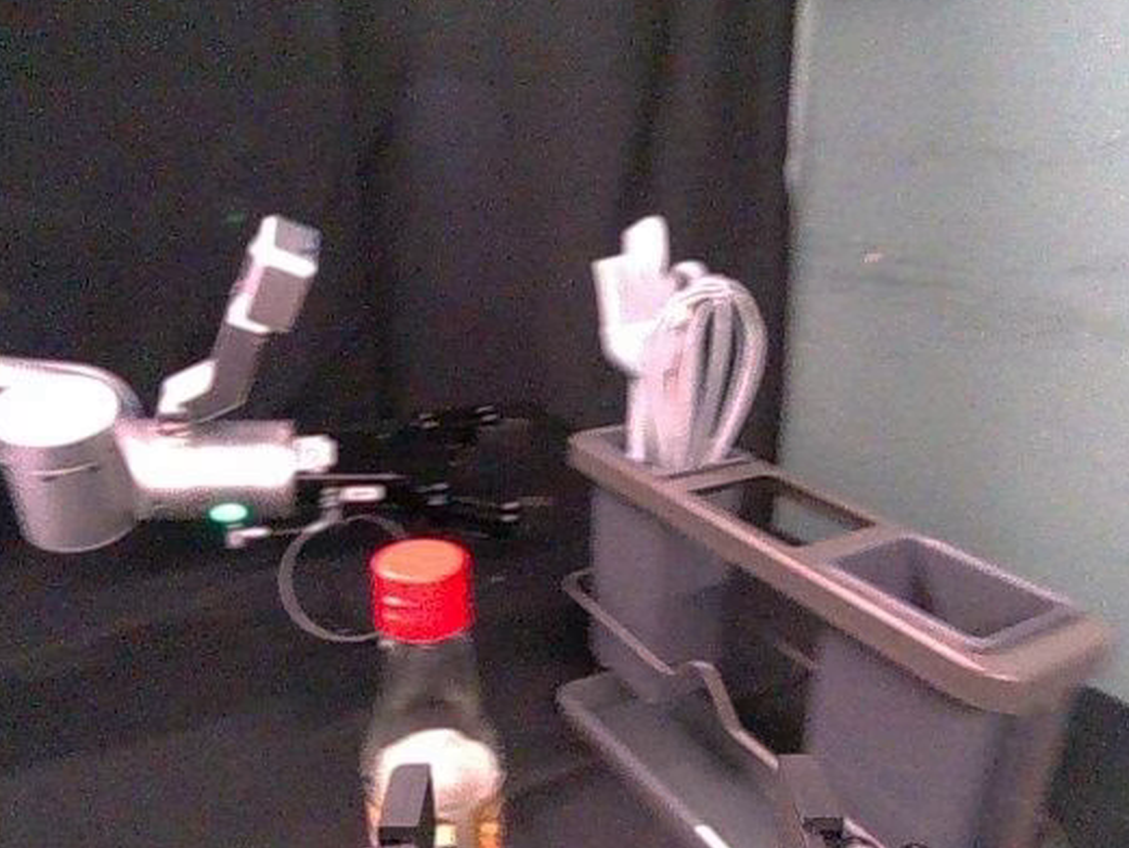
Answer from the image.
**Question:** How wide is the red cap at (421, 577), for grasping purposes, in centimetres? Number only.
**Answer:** 3.0

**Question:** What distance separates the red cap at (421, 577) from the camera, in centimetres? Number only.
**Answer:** 26.0

